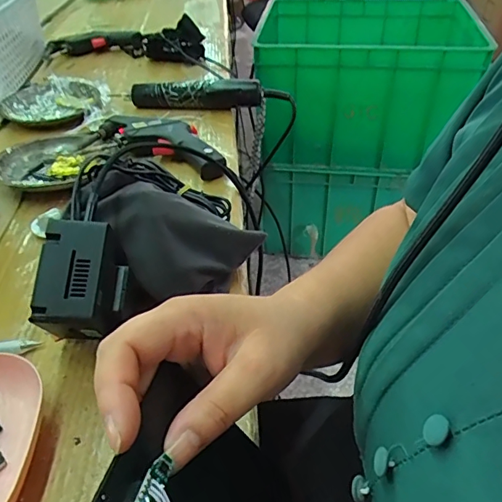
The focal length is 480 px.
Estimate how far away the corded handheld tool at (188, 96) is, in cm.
73.4
